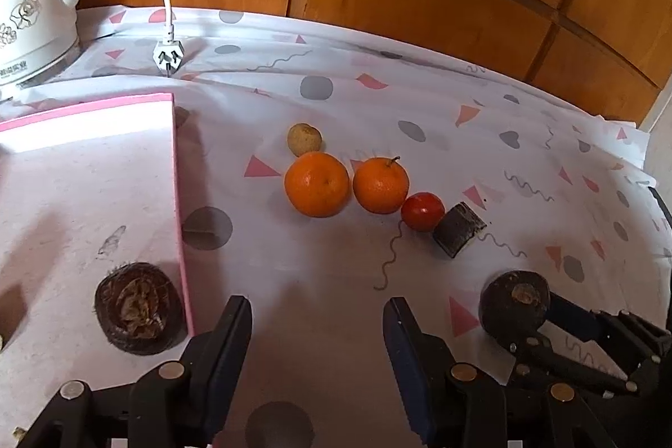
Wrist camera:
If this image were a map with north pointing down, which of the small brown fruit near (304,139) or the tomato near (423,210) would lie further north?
the tomato
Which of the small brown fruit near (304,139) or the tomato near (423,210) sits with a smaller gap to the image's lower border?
the tomato
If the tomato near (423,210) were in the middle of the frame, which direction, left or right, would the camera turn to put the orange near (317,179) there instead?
left
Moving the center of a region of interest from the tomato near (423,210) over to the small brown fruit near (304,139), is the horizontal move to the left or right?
left
